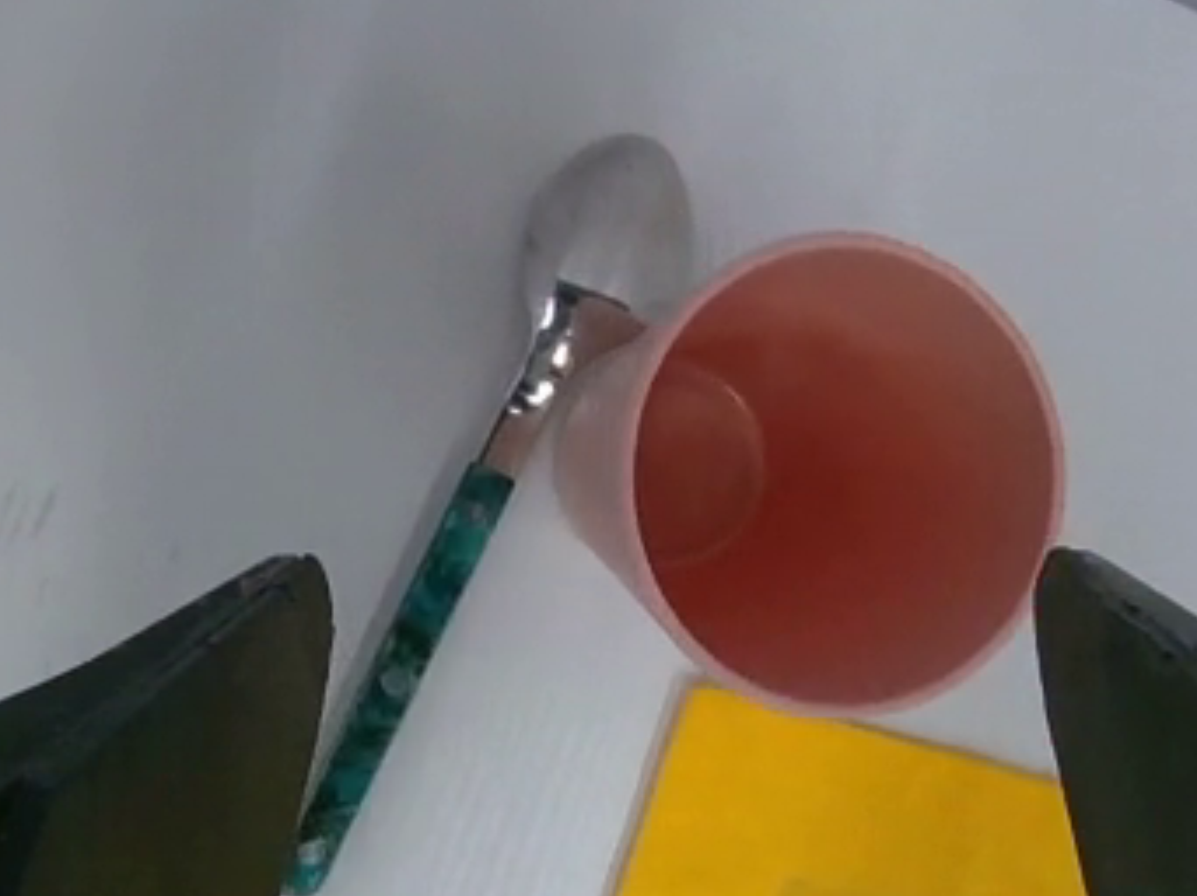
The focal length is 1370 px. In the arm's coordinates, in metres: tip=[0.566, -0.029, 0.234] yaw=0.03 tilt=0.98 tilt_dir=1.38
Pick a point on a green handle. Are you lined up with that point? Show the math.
Green handle: at (477, 505)
Going straight down, the gripper lands at: (441, 546)
Gap right in the picture ≈ 0.008 m
Gap up in the picture ≈ 0.011 m
Picture right, in the arm's axes = (cos(yaw), sin(yaw)) = (cos(0.03), sin(0.03)) = (1.000, 0.030)
Picture up, in the arm's axes = (-sin(yaw), cos(yaw)) = (-0.030, 1.000)
Move = gap right × picture right + gap up × picture up = 0.008 × (1.000, 0.030) + 0.011 × (-0.030, 1.000) = (0.008, 0.011) m
Target = tip + move = (0.566, -0.029) + (0.008, 0.011) = (0.574, -0.018) m
Length of the move = √(0.008² + 0.011²) = 0.014 m
Lined up (within 0.02 m)? 0.014 < 0.02, so yes
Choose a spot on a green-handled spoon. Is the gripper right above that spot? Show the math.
Green-handled spoon: at (607, 253)
Going straight down, the gripper lands at: (441, 546)
Gap right in the picture ≈ 0.042 m
Gap up in the picture ≈ 0.076 m
Picture right, in the arm's axes = (cos(yaw), sin(yaw)) = (cos(0.03), sin(0.03)) = (1.000, 0.030)
Picture up, in the arm's axes = (-sin(yaw), cos(yaw)) = (-0.030, 1.000)
Move = gap right × picture right + gap up × picture up = 0.042 × (1.000, 0.030) + 0.076 × (-0.030, 1.000) = (0.040, 0.077) m
Target = tip + move = (0.566, -0.029) + (0.040, 0.077) = (0.606, 0.048) m
Length of the move = √(0.040² + 0.077²) = 0.087 m
Lined up (within 0.02 m)? 0.087 ≥ 0.02, so no
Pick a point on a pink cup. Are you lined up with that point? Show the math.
Pink cup: at (810, 470)
Going straight down, the gripper lands at: (441, 546)
Gap right in the picture ≈ 0.090 m
Gap up in the picture ≈ 0.019 m
Picture right, in the arm's axes = (cos(yaw), sin(yaw)) = (cos(0.03), sin(0.03)) = (1.000, 0.030)
Picture up, in the arm's axes = (-sin(yaw), cos(yaw)) = (-0.030, 1.000)
Move = gap right × picture right + gap up × picture up = 0.090 × (1.000, 0.030) + 0.019 × (-0.030, 1.000) = (0.089, 0.022) m
Target = tip + move = (0.566, -0.029) + (0.089, 0.022) = (0.655, -0.007) m
Length of the move = √(0.089² + 0.022²) = 0.092 m
Lined up (within 0.02 m)? 0.092 ≥ 0.02, so no
